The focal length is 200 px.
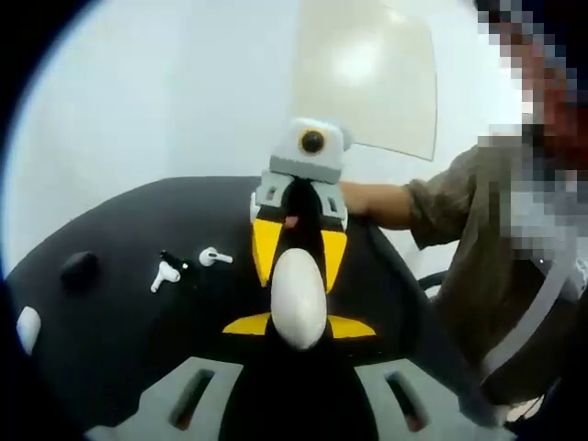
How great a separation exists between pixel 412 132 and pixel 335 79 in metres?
0.349

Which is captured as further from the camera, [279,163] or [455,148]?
[455,148]

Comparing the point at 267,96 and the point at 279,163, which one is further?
the point at 267,96

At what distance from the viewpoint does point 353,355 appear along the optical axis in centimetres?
6.4

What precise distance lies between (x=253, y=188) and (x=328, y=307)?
0.403 m

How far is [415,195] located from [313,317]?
0.294 m

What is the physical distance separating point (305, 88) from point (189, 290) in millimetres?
681

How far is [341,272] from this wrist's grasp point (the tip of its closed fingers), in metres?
0.069

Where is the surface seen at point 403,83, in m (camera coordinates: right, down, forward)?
(0.387, -0.538, 0.501)

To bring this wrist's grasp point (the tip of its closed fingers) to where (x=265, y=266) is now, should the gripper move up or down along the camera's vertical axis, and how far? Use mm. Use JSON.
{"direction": "up", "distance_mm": 25}

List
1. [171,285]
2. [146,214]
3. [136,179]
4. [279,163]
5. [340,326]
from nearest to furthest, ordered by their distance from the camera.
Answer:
[340,326] → [171,285] → [279,163] → [146,214] → [136,179]

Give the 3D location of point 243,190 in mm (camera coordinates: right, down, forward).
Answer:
(-140, -89, 455)

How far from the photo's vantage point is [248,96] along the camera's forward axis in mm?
562

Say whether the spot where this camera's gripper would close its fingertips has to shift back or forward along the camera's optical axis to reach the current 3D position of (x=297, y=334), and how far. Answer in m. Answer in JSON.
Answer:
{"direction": "back", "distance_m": 0.044}

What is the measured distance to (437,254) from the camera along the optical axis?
780 mm

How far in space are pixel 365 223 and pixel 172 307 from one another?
284 mm

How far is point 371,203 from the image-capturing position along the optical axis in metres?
0.308

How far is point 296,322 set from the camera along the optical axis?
0.270 feet

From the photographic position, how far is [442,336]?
0.098m

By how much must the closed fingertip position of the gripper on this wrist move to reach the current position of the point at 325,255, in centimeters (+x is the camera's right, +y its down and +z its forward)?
(2.1, -3.0, 1.3)

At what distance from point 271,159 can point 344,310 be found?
0.163m

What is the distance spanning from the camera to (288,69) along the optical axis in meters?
0.516

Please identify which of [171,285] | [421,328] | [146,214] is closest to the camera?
[421,328]

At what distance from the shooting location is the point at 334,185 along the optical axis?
213 millimetres

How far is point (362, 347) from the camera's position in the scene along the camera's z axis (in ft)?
0.224

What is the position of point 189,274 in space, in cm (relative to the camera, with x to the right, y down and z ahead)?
(-10.2, 4.3, 15.5)
